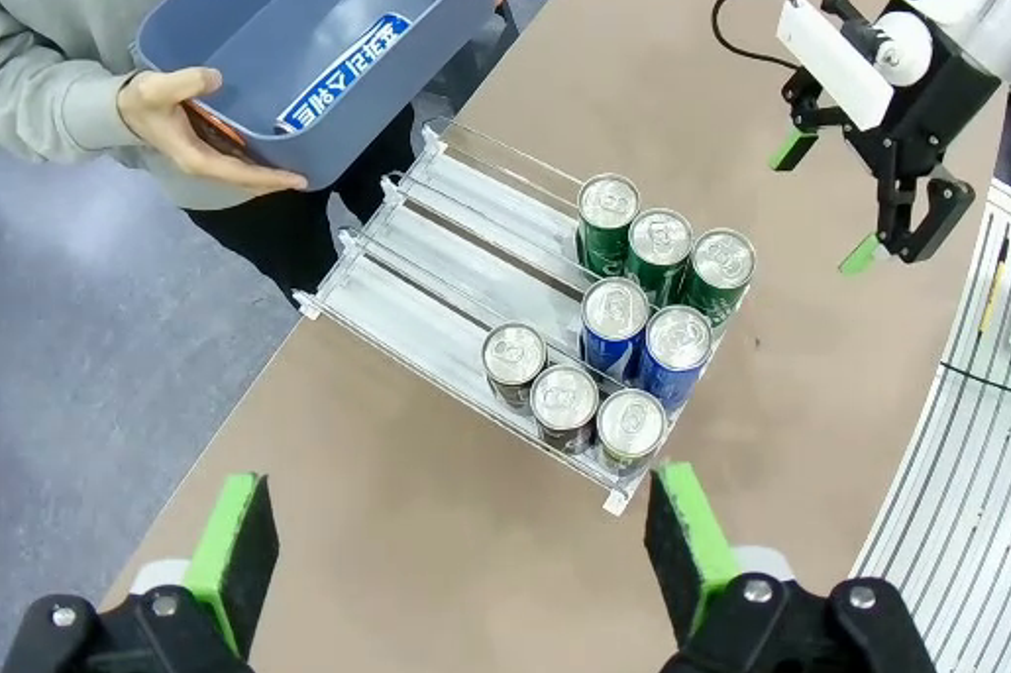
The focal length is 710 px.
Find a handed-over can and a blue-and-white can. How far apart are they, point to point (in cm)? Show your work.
Handed-over can: pixel (609, 197), depth ≈ 57.0 cm
Blue-and-white can: pixel (613, 305), depth ≈ 53.0 cm
Gap across the image ≈ 8.6 cm
Depth gap = 57.0 − 53.0 = 4.0 cm
Distance = √(gap across the image² + depth gap²) = √(8.6² + 4.0²) = 9.5 cm
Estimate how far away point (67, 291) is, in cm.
188.9
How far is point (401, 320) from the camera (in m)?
0.702
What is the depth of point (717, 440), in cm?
60.5
